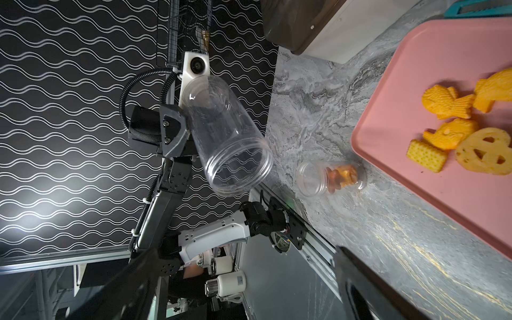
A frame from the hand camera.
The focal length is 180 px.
* **the emptied jar lateral side relative to the gripper:** right
* **the pink tray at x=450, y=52 horizontal side vs hand:** right
* **remaining stroke from the gripper tips to the emptied jar:** 209 mm
* **the pink tray forward offset from the jaw tips along the tool axis:** 232 mm
